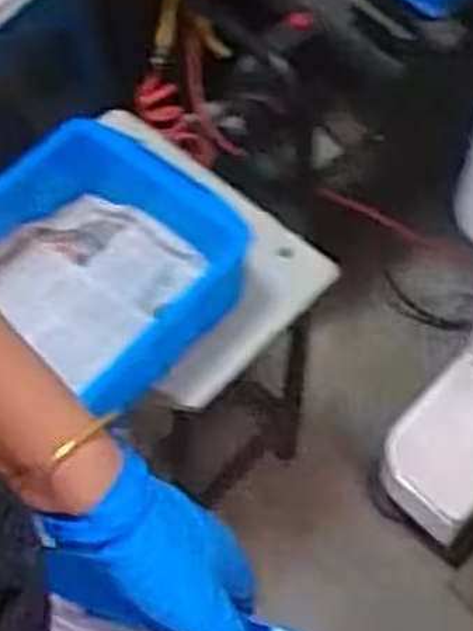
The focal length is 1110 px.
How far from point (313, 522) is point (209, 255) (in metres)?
0.481

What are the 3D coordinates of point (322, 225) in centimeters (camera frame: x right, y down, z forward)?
(11.2, -11.8, 146.2)

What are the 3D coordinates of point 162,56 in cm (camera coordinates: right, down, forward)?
(-9.5, -32.9, 139.6)

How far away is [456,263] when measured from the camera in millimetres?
1649

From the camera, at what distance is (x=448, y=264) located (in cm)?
164.1

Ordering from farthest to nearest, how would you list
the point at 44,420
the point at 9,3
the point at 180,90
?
the point at 180,90, the point at 9,3, the point at 44,420

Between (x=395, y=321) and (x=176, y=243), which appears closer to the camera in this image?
(x=176, y=243)

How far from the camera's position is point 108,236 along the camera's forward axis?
1151mm

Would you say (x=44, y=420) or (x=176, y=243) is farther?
(x=176, y=243)

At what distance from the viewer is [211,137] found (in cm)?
134.9

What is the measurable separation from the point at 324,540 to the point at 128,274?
500 millimetres

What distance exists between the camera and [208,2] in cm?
128.7

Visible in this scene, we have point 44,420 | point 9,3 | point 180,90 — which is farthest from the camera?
point 180,90

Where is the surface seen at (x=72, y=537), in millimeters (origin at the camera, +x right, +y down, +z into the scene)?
(-72, 95, 502)

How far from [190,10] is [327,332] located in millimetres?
495

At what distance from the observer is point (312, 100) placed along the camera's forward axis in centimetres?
137.9

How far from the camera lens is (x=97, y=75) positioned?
150.2 centimetres

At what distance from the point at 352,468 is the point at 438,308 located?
286 millimetres

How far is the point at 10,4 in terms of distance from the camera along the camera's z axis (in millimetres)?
1203

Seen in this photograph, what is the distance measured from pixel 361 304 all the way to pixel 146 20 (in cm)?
47.7

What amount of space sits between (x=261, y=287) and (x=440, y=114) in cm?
40.6

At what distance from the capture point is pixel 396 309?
158.9 centimetres

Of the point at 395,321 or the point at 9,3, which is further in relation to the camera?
the point at 395,321
